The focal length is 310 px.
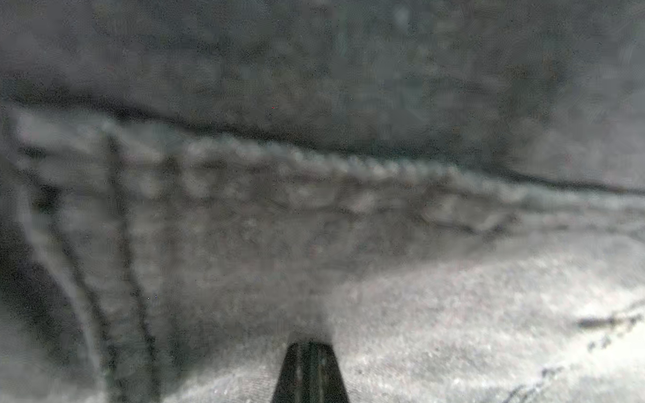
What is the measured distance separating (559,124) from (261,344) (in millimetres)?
86

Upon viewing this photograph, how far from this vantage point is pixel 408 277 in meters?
0.080

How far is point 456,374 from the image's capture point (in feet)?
0.351

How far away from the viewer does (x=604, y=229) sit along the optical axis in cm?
7.7

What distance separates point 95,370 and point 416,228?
0.307ft

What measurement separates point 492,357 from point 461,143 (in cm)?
7.5

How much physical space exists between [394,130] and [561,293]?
70 mm

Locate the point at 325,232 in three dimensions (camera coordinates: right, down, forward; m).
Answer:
(0.000, 0.006, 0.070)

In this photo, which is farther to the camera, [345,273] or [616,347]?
[616,347]

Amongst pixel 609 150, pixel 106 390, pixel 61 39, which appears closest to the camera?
pixel 61 39

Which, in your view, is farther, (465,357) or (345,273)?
(465,357)

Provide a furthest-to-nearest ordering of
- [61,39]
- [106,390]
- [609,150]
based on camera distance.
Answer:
[106,390], [609,150], [61,39]

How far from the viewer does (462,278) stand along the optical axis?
0.082 m

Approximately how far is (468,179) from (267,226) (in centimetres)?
4.3

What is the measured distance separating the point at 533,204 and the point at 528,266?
0.019 m

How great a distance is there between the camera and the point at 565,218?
0.074 meters

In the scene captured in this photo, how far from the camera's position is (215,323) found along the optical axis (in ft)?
0.269

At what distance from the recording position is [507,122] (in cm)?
6.1

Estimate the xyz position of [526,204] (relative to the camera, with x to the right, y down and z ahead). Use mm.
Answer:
(45, 0, 71)

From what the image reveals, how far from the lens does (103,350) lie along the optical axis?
8.3 cm

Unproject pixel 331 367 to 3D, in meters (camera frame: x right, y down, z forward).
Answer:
(0.002, 0.041, 0.086)

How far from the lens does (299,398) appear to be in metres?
0.075
